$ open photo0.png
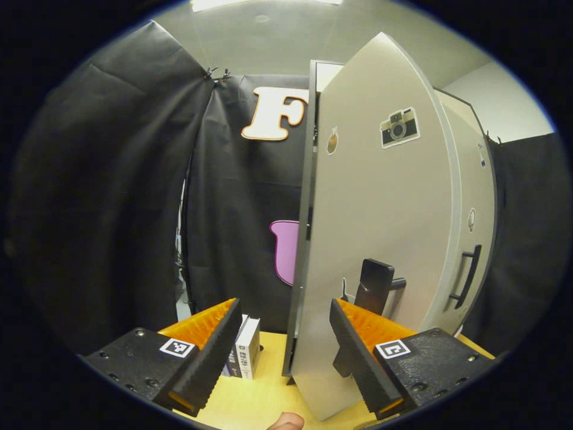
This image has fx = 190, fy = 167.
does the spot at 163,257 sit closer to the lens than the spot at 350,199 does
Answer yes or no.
no
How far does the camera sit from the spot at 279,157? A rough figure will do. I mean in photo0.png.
639 mm
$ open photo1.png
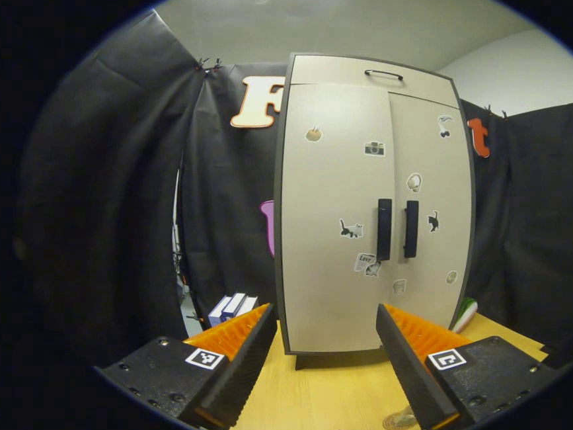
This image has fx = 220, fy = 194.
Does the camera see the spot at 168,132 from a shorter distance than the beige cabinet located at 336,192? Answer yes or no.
no
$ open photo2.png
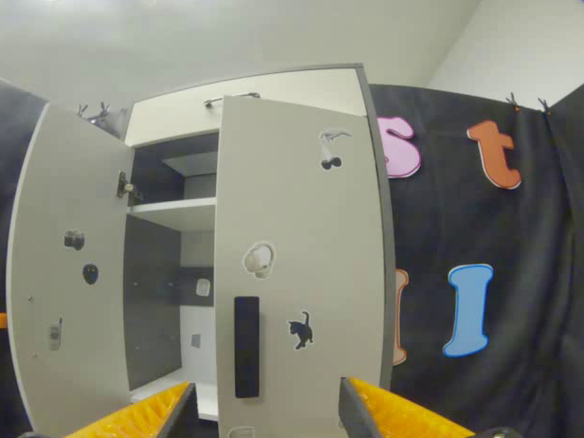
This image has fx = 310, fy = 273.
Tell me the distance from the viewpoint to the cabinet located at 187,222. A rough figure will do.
691 mm
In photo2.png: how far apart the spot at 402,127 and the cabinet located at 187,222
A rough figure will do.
721 mm
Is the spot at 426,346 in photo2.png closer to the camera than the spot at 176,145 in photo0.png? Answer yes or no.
no
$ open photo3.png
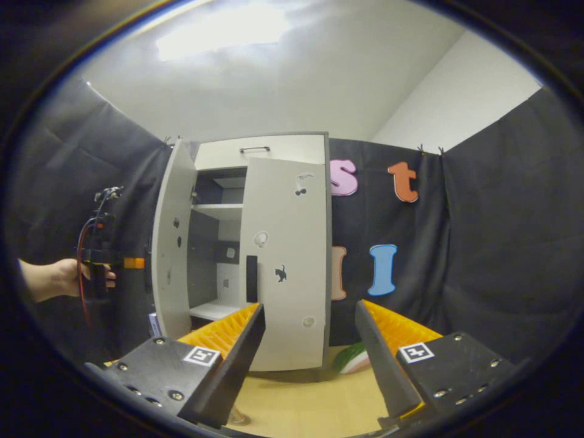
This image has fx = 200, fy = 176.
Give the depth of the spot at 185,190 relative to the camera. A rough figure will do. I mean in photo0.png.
627 mm
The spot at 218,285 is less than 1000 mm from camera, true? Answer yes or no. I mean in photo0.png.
yes
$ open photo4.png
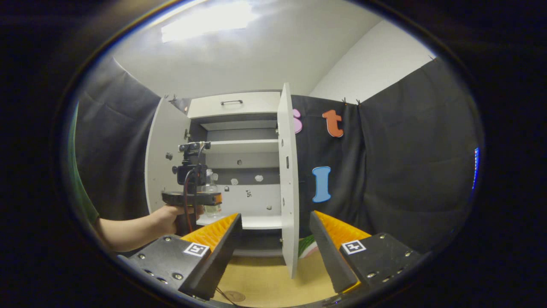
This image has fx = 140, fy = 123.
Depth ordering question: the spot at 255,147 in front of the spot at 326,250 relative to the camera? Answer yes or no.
no
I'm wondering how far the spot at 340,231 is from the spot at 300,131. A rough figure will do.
979 mm
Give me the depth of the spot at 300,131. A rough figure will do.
1017 mm
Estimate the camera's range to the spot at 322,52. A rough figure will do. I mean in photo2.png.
1917 mm
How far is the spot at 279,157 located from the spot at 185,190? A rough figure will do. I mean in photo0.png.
364 mm
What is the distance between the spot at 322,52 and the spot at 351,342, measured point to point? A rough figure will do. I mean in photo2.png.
2202 mm
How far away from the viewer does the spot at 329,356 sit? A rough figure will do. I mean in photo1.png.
566 mm
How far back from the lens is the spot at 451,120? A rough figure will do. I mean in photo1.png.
378 mm
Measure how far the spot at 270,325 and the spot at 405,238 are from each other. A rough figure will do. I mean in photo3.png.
836 mm
